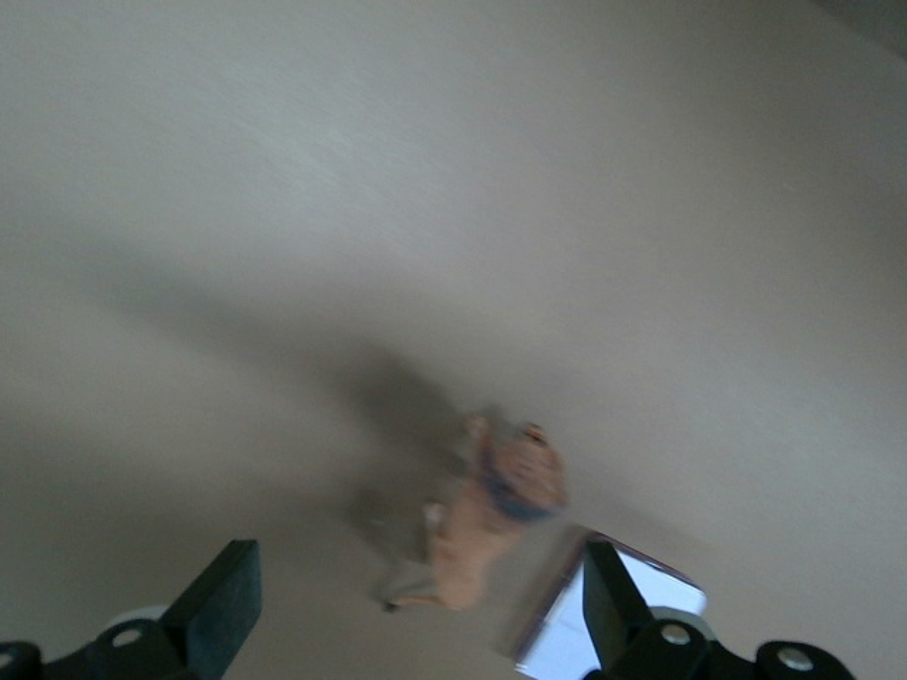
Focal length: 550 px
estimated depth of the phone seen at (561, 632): 30.5 cm
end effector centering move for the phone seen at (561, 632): right 6.8 cm, down 11.0 cm
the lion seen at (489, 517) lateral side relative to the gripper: right
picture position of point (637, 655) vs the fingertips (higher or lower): lower
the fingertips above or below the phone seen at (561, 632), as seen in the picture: above
